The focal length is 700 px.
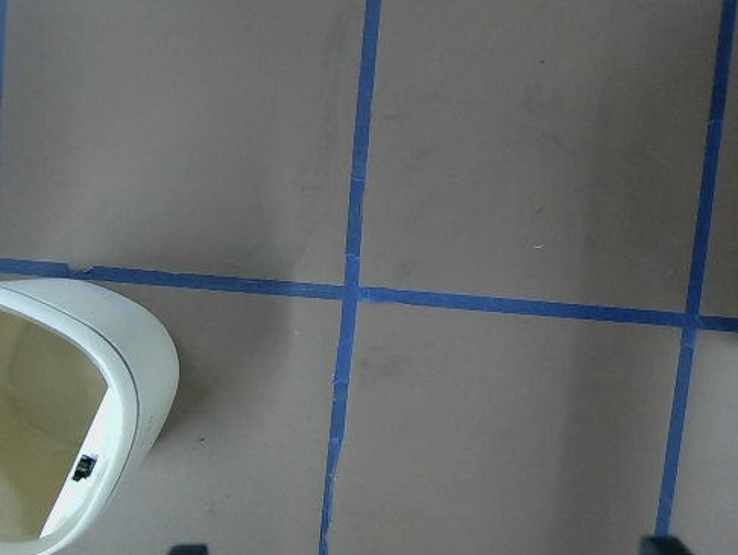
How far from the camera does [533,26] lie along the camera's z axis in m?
0.463

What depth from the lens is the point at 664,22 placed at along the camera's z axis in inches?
18.25

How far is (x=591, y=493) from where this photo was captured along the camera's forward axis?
48.8cm

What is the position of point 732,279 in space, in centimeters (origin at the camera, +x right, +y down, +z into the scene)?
(24.8, 0.1, 47.7)

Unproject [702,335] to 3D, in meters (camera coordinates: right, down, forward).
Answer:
(0.229, 0.040, 0.480)

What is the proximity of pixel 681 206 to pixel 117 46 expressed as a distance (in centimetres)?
38.7

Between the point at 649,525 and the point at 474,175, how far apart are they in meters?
0.276

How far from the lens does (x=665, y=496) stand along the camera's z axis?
48.9 cm

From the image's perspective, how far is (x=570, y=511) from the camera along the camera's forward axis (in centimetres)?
48.9

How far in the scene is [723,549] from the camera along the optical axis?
493mm

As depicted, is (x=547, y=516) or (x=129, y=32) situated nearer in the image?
(x=129, y=32)

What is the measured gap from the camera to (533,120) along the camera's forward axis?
1.533 feet

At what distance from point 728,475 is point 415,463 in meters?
0.221

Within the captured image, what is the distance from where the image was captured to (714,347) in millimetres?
481

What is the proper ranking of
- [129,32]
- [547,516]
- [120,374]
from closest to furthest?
[120,374] < [129,32] < [547,516]

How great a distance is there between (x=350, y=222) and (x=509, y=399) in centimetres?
16.3

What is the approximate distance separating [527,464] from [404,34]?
303 millimetres

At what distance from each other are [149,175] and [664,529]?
0.432m

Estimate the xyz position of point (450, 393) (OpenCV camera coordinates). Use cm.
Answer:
(5.6, 8.0, 48.1)

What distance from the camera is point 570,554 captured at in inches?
19.35

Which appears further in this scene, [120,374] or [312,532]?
[312,532]

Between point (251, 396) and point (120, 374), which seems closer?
point (120, 374)

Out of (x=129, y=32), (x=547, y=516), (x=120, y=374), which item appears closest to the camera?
(x=120, y=374)
